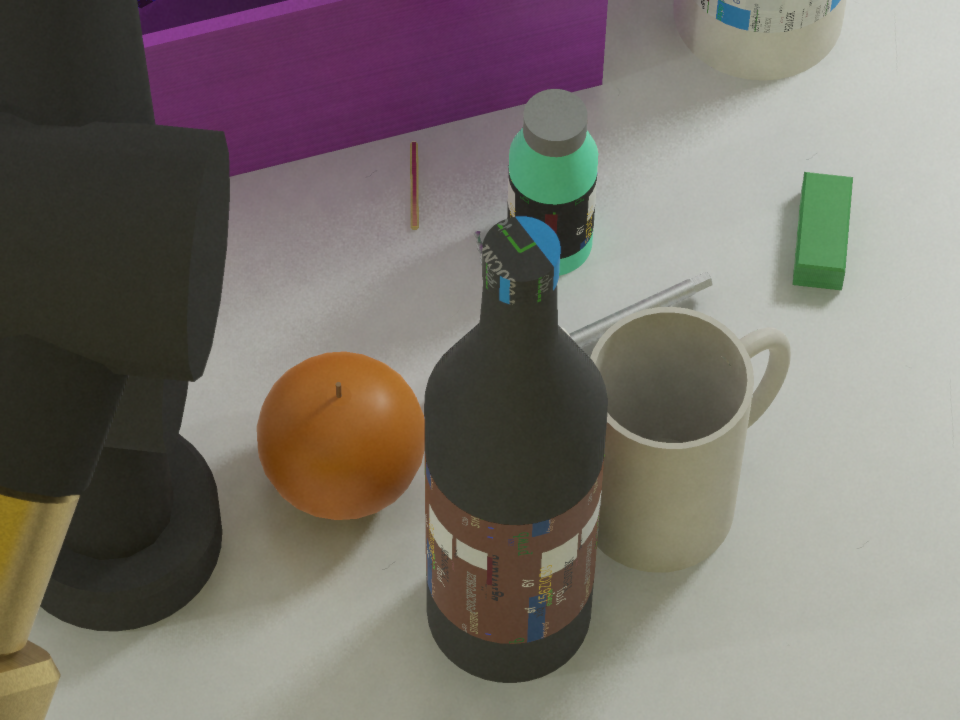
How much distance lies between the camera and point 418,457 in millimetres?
1501

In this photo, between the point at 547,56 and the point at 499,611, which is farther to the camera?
the point at 547,56

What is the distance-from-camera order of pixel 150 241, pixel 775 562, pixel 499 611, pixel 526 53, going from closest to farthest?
pixel 150 241
pixel 499 611
pixel 775 562
pixel 526 53

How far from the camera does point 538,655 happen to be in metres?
1.468

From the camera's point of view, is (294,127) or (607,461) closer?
(607,461)

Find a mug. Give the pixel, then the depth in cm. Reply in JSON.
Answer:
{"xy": [677, 401], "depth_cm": 152.0}

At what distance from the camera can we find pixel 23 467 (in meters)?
0.958

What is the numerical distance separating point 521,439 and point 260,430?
218mm

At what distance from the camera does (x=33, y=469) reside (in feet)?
3.148

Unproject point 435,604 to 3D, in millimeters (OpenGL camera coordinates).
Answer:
(-20, -110, -1466)

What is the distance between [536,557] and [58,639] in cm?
24.8

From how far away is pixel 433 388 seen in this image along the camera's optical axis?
1342mm

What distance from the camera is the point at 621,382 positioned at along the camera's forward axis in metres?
1.497

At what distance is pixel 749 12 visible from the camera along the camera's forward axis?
162.0 cm

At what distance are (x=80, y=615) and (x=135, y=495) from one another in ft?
0.255

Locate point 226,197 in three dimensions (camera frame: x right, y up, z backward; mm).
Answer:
(-77, 49, -992)

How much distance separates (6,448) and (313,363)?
1.795 ft

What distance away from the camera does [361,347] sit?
1.581m
